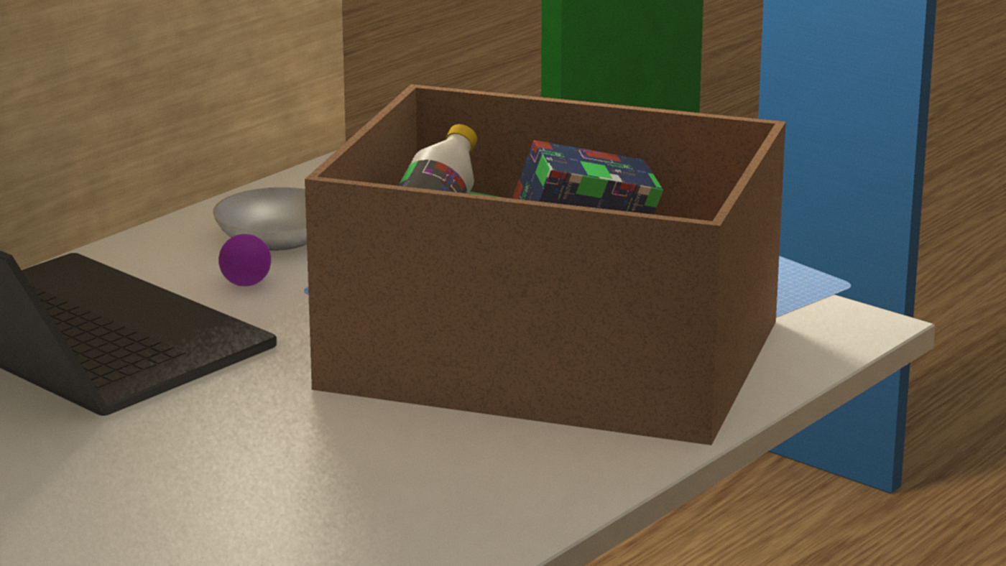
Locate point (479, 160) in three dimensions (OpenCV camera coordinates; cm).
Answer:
(-2.5, -12.9, 252.6)

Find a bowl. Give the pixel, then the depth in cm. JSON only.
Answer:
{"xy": [266, 216], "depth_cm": 275.2}

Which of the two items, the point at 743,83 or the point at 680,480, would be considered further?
the point at 743,83

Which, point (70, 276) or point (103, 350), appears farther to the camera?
point (70, 276)

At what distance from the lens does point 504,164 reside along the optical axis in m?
2.52

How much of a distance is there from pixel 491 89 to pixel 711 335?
3899 millimetres

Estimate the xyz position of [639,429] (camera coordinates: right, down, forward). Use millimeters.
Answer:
(129, 137, 2255)

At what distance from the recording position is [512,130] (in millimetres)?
2502

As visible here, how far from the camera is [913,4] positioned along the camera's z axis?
12.232 ft

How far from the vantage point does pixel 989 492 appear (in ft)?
13.31

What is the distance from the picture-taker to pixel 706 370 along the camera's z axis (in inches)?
87.06

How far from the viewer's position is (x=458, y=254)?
88.35 inches

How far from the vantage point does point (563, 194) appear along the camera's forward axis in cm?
236.8

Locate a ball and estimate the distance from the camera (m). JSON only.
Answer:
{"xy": [244, 260], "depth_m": 2.555}

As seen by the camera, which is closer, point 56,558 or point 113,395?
point 56,558

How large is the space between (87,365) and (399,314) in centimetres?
32.8

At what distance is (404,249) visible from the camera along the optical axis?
7.414ft

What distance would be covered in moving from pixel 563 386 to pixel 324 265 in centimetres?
25.7

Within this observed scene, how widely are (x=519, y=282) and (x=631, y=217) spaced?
0.13m
